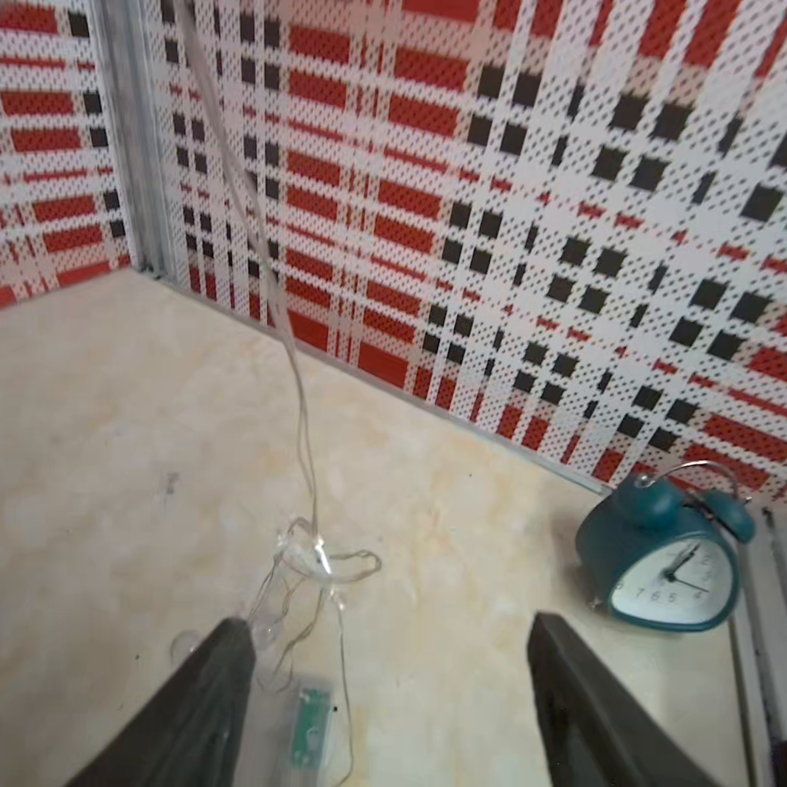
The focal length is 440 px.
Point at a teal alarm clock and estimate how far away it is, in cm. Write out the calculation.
Location: (650, 542)
Edge pixels: (651, 476), (687, 631)
Span in the image = √((687 − 651)² + (631 − 476)²) = 159 px
Actual span ≈ 10.6 cm
Depth = focal length × actual span / span in the image = 440 × 10.6 / 159 = 29.3 cm
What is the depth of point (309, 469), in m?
0.36
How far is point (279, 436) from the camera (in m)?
0.39
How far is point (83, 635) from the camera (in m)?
0.25
